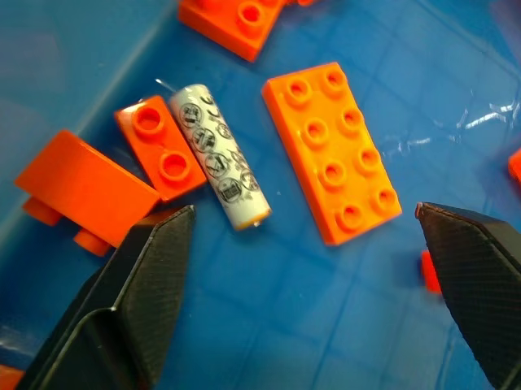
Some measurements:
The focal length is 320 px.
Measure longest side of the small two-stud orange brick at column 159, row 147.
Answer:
30 millimetres
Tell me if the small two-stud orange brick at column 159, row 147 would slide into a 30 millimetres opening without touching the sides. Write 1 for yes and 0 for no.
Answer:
1
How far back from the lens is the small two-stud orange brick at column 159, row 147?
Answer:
96 millimetres
